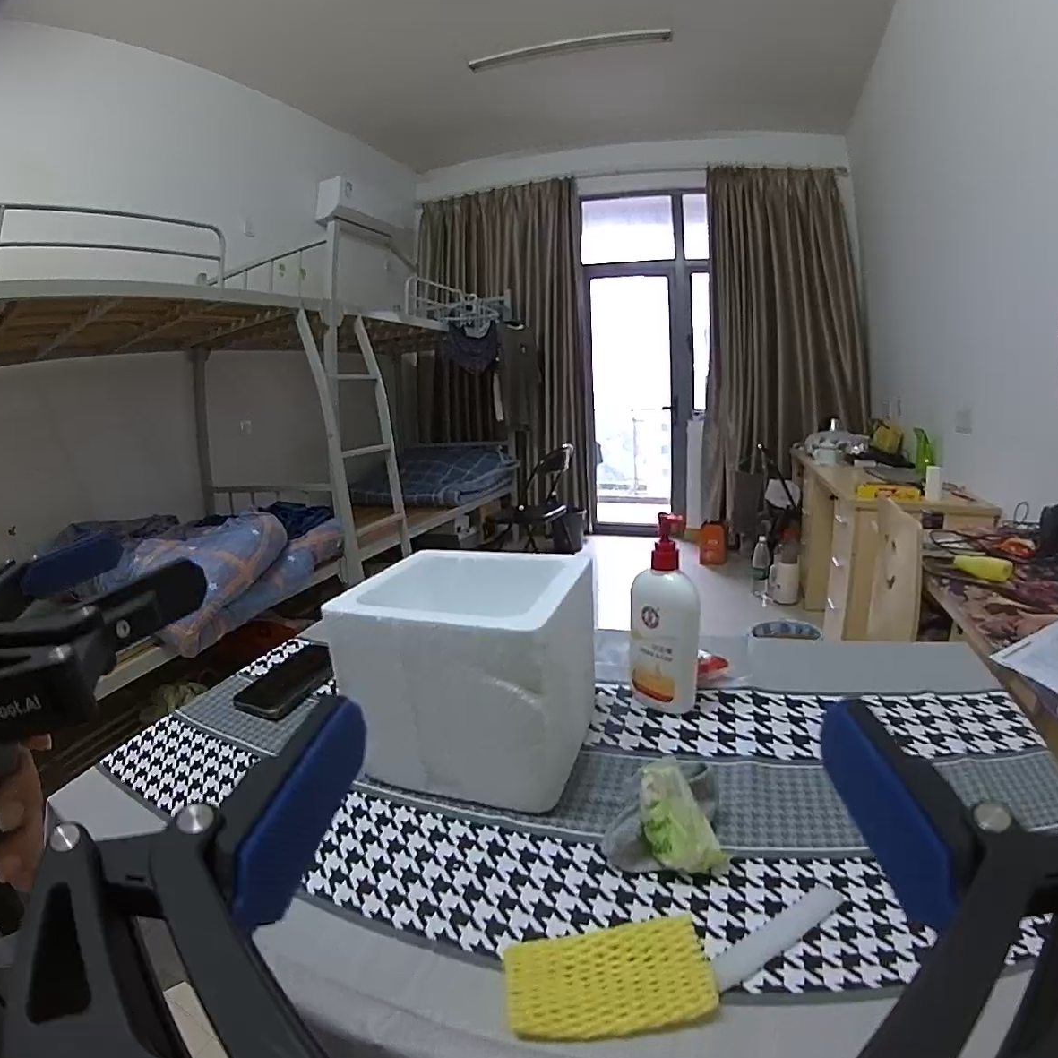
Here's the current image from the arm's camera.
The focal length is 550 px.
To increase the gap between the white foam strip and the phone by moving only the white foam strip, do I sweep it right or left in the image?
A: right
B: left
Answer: A
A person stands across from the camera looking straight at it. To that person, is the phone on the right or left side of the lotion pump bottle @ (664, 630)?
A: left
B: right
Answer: B
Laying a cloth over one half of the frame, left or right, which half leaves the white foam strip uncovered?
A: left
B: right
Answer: A
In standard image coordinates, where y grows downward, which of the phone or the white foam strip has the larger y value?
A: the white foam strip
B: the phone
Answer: A
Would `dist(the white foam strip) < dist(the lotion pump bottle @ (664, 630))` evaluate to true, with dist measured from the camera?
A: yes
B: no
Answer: A
